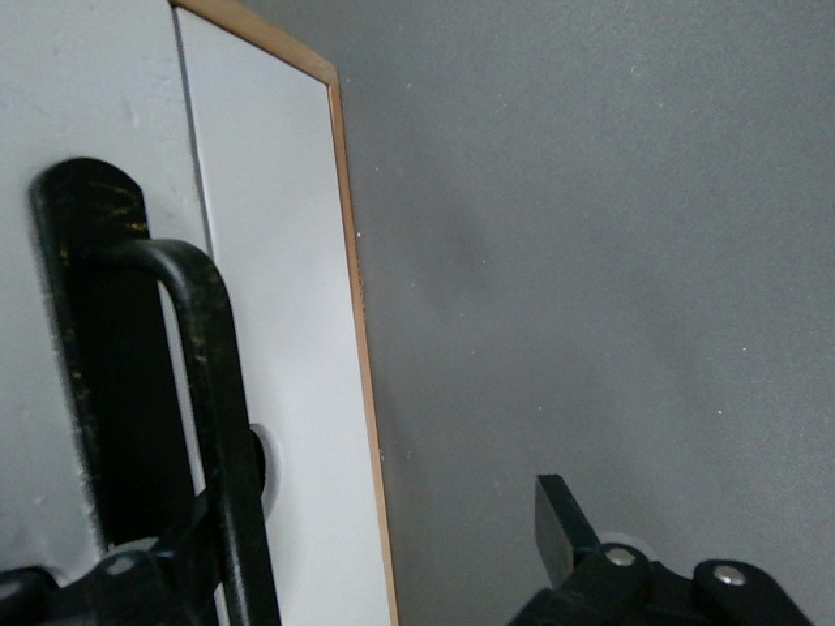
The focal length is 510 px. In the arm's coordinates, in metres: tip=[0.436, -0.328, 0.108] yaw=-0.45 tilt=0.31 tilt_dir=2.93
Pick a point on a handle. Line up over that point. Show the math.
Handle: at (196, 390)
Going straight down, the gripper lands at: (467, 398)
Gap right in the picture ≈ -0.029 m
Gap up in the picture ≈ 0.053 m
Picture right, in the arm's axes = (cos(yaw), sin(yaw)) = (cos(-0.45), sin(-0.45)) = (0.900, -0.435)
Picture up, in the arm's axes = (-sin(yaw), cos(yaw)) = (0.435, 0.900)
Move = gap right × picture right + gap up × picture up = -0.029 × (0.900, -0.435) + 0.053 × (0.435, 0.900) = (-0.003, 0.060) m
Goal = tip + move = (0.436, -0.328) + (-0.003, 0.060) = (0.433, -0.268) m
Length of the move = √((-0.003)² + 0.060²) = 0.060 m
Lined up already (within 0.02 m)? 0.060 ≥ 0.02, so no
